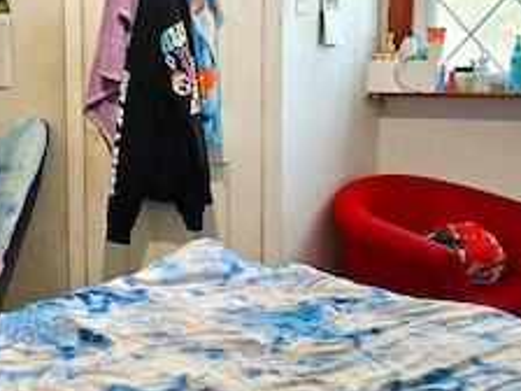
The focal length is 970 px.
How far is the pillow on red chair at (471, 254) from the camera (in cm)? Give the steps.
Edge pixels: (445, 224), (498, 279)
Real size ≈ 27.5 cm
Apparent size = √((498 − 445)² + (279 − 224)²) = 76 px
Depth = focal length × real size / apparent size = 970 × 27.5 / 76 = 351.0 cm
